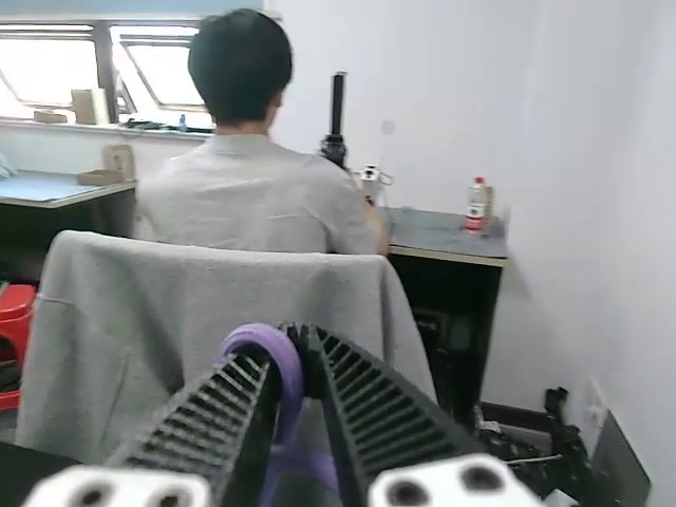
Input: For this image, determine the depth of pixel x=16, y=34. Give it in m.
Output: 2.173 meters
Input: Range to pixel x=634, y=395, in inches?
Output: 47.0 inches
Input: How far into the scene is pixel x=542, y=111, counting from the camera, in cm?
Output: 157.5 centimeters
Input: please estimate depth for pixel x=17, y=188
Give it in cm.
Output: 209.9 centimeters
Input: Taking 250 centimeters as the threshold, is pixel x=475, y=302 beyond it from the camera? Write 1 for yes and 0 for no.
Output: 0
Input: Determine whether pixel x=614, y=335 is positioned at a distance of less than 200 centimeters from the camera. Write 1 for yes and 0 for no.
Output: 1
